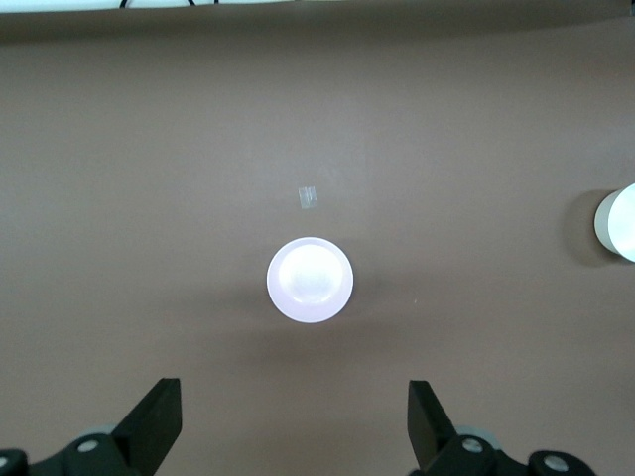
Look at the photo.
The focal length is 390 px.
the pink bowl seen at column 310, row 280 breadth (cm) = 12.8
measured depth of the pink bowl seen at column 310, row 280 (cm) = 57.7
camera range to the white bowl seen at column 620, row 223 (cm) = 54.1
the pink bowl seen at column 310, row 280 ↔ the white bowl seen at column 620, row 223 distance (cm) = 45.1
